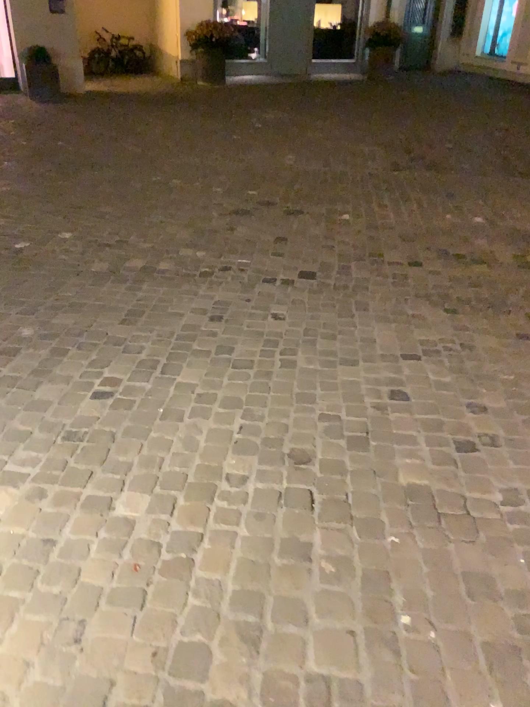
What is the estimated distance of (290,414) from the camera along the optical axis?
2303 millimetres

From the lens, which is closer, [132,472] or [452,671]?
[452,671]

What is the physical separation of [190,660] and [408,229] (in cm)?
359

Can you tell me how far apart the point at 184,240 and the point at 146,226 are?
396mm

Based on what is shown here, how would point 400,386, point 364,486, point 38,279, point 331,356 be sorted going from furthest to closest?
point 38,279, point 331,356, point 400,386, point 364,486

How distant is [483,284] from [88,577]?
286cm

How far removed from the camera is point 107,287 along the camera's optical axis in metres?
3.35

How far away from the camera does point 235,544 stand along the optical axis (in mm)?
1713

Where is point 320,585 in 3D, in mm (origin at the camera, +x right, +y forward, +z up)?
(153, 1597, -651)

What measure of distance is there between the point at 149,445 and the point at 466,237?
304 cm

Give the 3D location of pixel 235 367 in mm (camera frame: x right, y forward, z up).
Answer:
(-130, 2609, -95)

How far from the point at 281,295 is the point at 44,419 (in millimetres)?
1560

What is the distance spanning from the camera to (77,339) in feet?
9.13

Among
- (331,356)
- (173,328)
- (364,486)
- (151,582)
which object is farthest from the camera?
(173,328)

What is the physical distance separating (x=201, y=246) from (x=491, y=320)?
1.91 m

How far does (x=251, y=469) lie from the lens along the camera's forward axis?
201 centimetres

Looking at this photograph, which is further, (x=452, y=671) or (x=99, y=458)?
(x=99, y=458)

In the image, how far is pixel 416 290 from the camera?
11.4 ft

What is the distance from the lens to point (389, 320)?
3094 mm

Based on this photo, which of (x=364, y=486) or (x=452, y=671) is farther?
(x=364, y=486)

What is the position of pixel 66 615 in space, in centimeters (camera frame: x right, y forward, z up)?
(-50, 147, -68)

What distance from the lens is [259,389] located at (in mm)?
2457

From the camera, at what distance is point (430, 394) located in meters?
2.45
